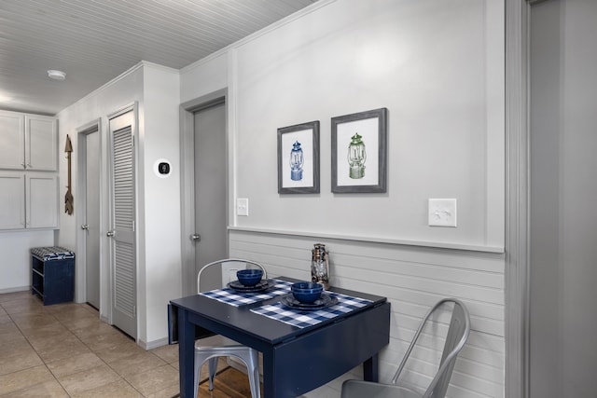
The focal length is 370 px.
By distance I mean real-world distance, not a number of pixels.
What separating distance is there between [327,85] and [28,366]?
9.98 feet

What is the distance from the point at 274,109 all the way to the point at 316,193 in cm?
68

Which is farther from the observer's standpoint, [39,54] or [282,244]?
[39,54]

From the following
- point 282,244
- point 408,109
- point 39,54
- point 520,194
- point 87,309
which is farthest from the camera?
point 87,309

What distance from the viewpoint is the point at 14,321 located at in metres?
3.91

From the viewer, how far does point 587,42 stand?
1.41m

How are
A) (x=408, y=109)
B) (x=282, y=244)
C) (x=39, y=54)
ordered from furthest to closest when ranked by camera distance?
(x=39, y=54)
(x=282, y=244)
(x=408, y=109)

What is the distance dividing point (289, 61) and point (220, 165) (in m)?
1.11

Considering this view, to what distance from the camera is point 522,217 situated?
149 cm

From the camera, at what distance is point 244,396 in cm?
244

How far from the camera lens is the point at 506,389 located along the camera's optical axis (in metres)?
1.52

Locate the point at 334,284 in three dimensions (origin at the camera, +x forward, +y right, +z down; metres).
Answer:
(2.16, 0.21, 0.49)

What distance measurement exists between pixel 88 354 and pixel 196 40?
266 cm

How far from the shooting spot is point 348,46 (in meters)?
2.08

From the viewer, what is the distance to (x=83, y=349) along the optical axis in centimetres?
318

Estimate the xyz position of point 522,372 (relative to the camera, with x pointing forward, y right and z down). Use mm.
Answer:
(1518, 910, 704)

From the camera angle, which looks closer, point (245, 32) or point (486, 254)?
point (486, 254)

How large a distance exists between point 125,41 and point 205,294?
1.99 meters

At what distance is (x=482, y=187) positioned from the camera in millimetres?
1587

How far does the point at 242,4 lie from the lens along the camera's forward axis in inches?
88.2

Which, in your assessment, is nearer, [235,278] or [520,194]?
[520,194]

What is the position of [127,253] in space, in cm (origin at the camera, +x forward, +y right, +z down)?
(347, -159, 51)

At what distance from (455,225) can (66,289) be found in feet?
15.6
